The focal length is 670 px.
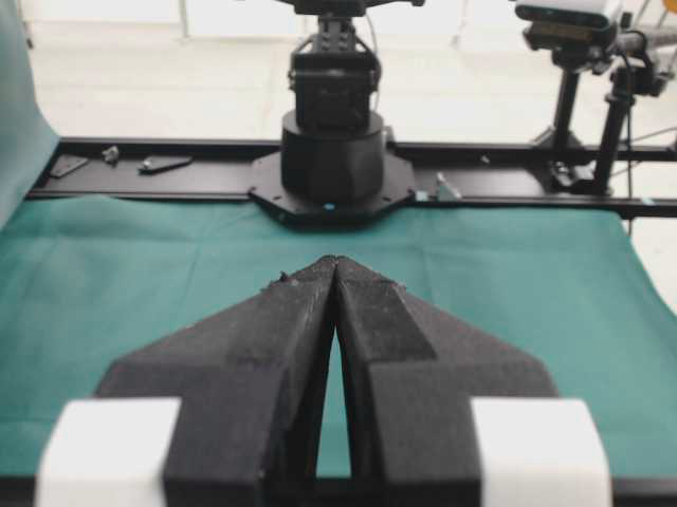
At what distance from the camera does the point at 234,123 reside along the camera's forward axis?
257.1cm

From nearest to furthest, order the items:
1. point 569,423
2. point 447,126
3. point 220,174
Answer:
1. point 569,423
2. point 220,174
3. point 447,126

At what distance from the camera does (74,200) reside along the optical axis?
666 millimetres

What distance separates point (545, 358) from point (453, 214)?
0.215 m

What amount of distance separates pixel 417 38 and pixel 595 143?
2753 millimetres

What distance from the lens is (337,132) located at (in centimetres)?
64.5

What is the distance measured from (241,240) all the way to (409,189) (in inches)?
7.50

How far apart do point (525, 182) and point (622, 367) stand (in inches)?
12.14

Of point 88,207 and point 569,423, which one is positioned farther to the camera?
point 88,207

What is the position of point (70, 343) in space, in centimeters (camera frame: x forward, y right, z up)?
(50.1, -19.1, -7.1)

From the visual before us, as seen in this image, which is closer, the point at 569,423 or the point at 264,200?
the point at 569,423

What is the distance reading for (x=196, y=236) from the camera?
0.636 metres

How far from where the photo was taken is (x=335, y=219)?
654 millimetres

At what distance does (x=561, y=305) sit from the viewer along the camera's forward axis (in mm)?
578

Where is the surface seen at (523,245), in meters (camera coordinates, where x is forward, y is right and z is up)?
(0.652, 0.190, 0.004)

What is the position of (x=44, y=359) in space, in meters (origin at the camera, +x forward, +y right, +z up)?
(0.485, -0.204, -0.080)

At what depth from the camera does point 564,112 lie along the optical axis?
0.829 metres

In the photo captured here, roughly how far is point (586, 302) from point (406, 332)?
21.85 inches

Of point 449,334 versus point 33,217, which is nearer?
point 449,334

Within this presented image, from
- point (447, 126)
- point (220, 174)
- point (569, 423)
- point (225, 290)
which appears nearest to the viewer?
point (569, 423)

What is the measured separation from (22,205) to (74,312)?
0.189 meters

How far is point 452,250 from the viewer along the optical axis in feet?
2.090

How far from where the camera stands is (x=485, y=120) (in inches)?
106.57
